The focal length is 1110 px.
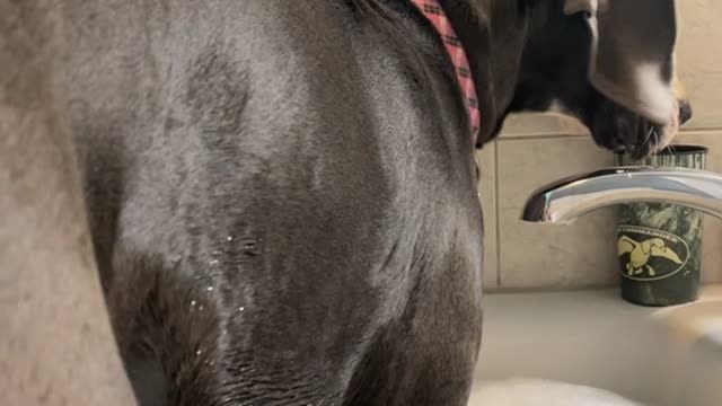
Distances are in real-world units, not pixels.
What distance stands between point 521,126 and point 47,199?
0.97 meters

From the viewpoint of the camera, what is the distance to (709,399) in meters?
1.22

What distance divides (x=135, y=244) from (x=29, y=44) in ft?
0.37

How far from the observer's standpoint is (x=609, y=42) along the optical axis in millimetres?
1006

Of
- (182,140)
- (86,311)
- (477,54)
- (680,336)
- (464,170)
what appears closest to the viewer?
(86,311)

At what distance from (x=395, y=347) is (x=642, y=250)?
680mm

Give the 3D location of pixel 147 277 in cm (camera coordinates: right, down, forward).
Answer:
(-11, 4, 55)

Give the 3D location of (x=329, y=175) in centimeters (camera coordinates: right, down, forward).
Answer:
(-2, -2, 60)

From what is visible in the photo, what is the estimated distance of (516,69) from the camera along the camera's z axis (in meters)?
1.02

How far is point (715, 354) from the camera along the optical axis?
1219 millimetres

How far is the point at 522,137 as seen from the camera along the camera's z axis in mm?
1368

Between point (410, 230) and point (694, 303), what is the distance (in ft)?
2.43

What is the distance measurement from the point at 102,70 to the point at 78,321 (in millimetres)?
132

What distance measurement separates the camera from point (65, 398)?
44 cm

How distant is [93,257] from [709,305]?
3.24 feet

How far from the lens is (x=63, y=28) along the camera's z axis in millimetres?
510

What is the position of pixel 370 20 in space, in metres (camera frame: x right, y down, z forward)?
(0.01, -0.12, 0.71)

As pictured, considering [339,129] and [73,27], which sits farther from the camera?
[339,129]

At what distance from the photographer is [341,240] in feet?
2.02

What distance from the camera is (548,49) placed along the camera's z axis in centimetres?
103

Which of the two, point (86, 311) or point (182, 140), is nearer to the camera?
point (86, 311)

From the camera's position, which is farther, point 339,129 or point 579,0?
point 579,0

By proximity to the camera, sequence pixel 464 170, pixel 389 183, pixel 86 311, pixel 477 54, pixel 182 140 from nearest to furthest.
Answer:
pixel 86 311
pixel 182 140
pixel 389 183
pixel 464 170
pixel 477 54
